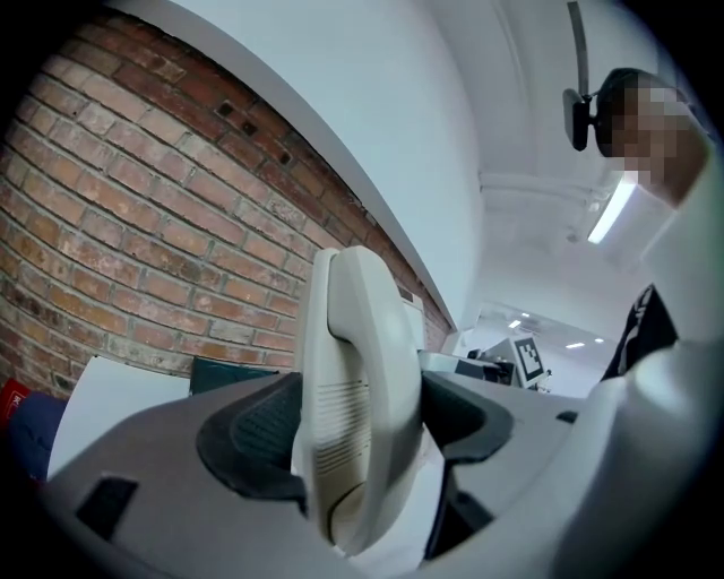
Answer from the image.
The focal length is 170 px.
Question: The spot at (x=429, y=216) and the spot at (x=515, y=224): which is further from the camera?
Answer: the spot at (x=515, y=224)

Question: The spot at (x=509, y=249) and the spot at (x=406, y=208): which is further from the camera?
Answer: the spot at (x=509, y=249)

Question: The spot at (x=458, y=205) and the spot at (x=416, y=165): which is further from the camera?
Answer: the spot at (x=458, y=205)

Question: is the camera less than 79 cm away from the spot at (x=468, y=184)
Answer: no

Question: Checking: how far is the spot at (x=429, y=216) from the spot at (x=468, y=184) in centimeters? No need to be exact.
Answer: 89 cm

